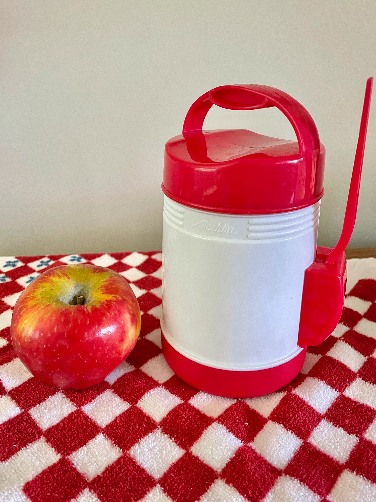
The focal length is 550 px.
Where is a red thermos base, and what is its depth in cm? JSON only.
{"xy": [232, 378], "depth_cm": 35.7}
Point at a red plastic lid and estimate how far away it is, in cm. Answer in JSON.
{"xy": [244, 157], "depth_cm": 30.8}
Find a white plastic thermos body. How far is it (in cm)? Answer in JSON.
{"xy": [234, 284], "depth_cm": 33.0}
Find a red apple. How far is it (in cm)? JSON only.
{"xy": [75, 325], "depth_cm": 33.6}
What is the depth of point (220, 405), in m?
0.360
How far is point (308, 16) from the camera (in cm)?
48.8
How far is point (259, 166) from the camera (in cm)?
30.4
